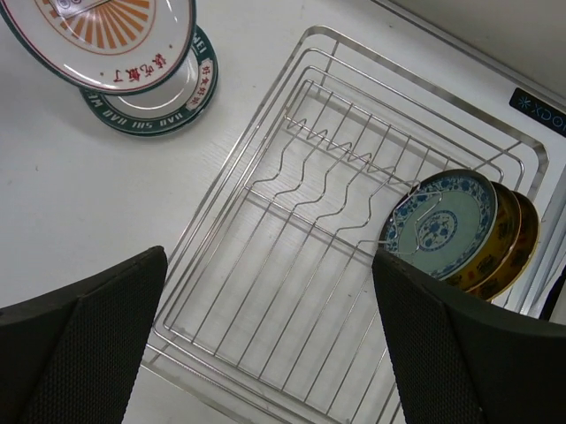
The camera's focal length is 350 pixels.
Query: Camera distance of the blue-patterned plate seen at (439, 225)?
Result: 39.4 centimetres
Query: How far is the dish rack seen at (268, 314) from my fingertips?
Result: 30.6 centimetres
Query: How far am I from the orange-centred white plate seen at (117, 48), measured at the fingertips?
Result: 31.6 centimetres
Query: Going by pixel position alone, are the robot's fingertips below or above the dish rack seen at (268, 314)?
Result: above
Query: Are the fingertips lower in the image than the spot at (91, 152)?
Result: yes
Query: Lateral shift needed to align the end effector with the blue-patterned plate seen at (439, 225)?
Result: 18.3 centimetres right
